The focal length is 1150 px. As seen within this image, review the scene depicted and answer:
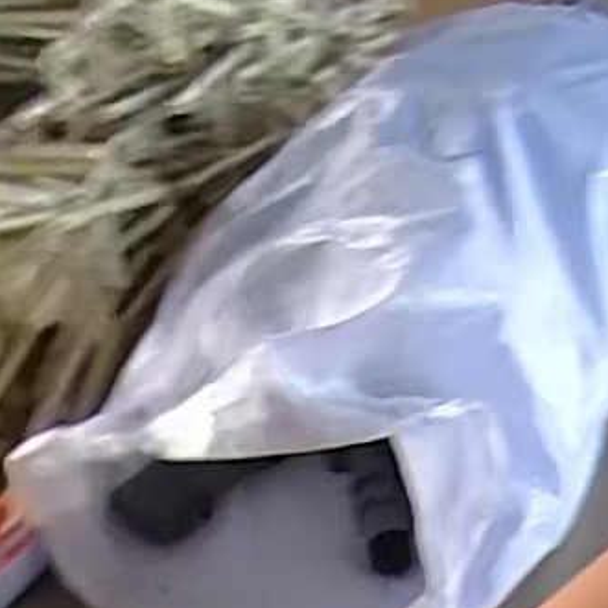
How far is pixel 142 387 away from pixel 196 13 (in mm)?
453

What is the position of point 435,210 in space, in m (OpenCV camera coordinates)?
(0.095, -0.067, 0.829)

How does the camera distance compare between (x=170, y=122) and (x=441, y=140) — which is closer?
(x=441, y=140)

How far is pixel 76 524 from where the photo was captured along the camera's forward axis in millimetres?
839

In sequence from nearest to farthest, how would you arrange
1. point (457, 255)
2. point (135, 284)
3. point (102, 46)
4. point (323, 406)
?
point (323, 406) → point (457, 255) → point (135, 284) → point (102, 46)

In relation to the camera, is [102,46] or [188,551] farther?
[102,46]

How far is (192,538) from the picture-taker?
2.862 feet

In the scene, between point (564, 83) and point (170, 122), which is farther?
point (170, 122)

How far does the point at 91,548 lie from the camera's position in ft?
2.762

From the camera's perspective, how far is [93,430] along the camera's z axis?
800mm

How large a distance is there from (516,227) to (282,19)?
1.749 feet

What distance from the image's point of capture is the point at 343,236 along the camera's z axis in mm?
839

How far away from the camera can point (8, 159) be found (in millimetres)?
1103

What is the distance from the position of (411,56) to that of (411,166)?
0.638ft

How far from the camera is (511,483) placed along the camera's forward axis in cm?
77.5

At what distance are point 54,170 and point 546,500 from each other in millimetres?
558

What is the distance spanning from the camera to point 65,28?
4.183ft

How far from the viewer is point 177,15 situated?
1.141 meters

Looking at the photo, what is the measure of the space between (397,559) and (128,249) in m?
0.390

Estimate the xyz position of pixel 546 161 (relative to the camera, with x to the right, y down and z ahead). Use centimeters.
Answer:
(19.1, -11.3, 90.0)

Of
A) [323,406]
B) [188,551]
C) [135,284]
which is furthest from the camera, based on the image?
[135,284]

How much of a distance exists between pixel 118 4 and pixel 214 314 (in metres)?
0.427

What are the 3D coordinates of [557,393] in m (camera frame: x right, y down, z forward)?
(0.180, 0.063, 0.802)
